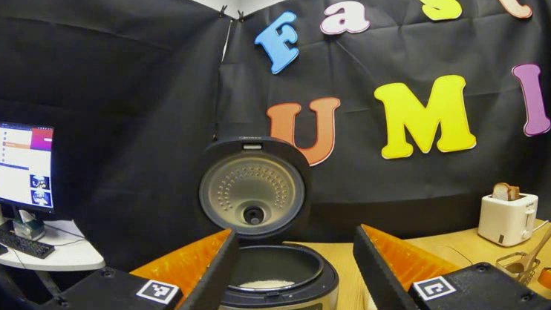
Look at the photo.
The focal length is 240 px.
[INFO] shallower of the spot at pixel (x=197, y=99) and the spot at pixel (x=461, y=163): The spot at pixel (x=461, y=163).
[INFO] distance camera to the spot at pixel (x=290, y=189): 436 mm.
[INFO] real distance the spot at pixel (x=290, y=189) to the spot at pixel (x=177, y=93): 805 mm.
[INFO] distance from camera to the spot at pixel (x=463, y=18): 506 mm.
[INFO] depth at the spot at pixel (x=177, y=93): 966 mm.
